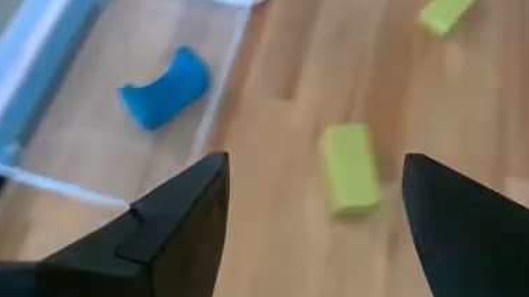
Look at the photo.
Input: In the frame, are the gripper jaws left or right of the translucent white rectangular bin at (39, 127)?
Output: right
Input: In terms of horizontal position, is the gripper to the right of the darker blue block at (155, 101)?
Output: Yes.
